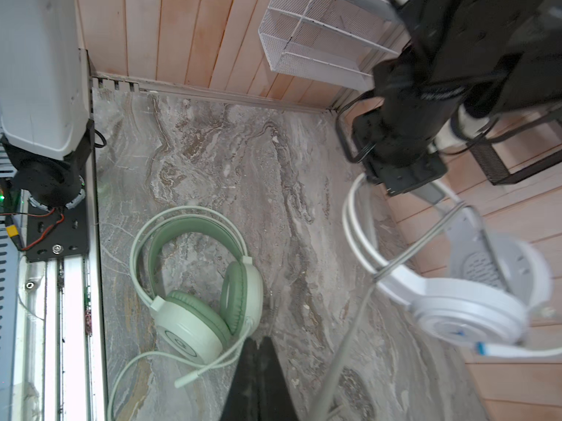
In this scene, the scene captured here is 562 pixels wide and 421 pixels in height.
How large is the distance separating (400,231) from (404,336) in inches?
10.85

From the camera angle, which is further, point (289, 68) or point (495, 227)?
point (495, 227)

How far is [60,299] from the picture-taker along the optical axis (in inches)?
12.03

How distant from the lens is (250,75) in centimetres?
68.2

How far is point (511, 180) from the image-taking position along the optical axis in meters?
0.480

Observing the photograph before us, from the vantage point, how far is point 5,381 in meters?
0.252

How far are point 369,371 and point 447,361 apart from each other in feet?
0.781

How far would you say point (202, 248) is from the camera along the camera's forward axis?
428mm

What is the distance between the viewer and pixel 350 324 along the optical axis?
0.516 metres

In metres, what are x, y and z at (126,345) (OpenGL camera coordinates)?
(-0.214, -0.174, -0.321)

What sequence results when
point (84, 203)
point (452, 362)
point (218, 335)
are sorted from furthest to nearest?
point (452, 362) → point (84, 203) → point (218, 335)

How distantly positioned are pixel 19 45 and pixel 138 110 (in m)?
0.358

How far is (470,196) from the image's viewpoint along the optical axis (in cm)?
63.2

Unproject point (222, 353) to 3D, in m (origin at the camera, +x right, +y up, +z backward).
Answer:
(-0.077, -0.173, -0.313)

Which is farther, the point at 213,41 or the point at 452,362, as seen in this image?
the point at 452,362

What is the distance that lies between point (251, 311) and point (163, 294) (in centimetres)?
14.7

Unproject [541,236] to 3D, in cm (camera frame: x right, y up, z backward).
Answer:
(51.0, -4.9, -54.7)

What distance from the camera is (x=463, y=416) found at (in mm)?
560

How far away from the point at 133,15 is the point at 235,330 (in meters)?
0.582

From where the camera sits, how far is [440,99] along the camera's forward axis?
0.203 m

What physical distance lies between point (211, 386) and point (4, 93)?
393 mm

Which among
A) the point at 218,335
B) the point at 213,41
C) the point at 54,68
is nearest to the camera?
the point at 54,68
